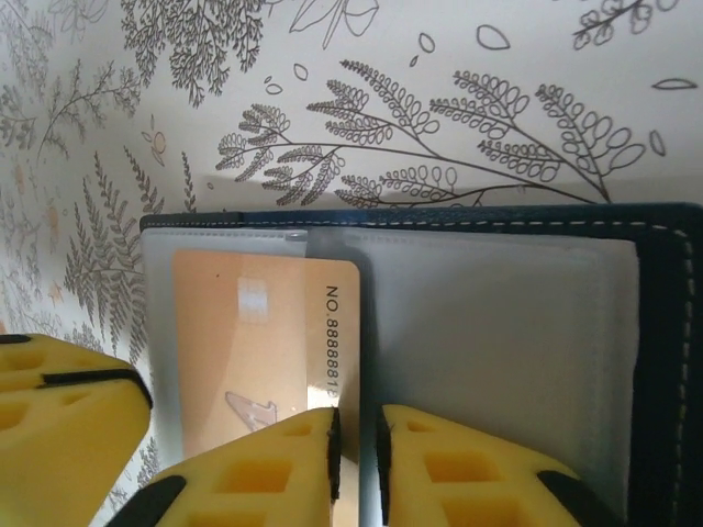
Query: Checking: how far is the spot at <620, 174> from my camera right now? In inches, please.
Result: Depth: 2.6 in.
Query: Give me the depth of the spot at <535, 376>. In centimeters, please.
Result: 7.1 cm or so.
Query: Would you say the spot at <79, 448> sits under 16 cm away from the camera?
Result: Yes.
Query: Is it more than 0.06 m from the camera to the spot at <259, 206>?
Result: Yes.
